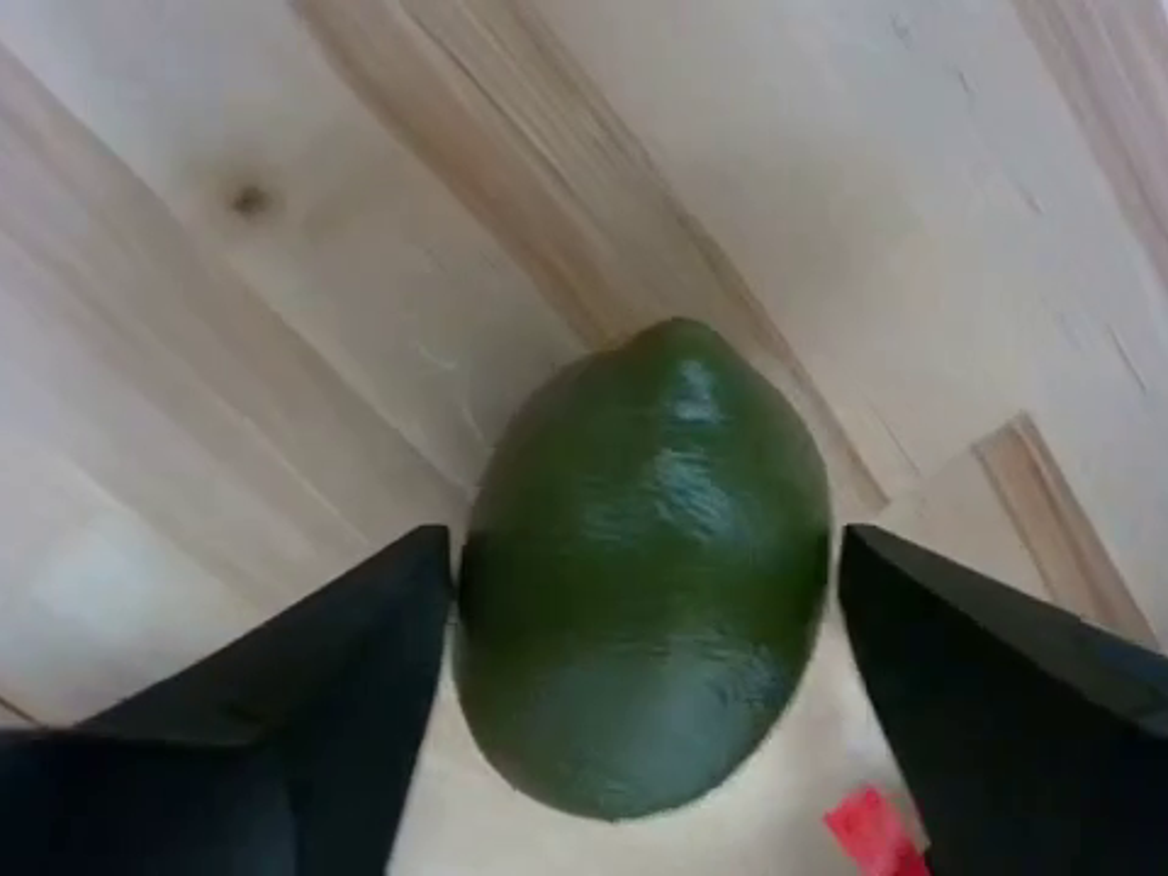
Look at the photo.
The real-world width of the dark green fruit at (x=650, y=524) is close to 4.9 cm.
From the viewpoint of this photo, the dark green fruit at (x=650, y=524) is 9.7 cm away.
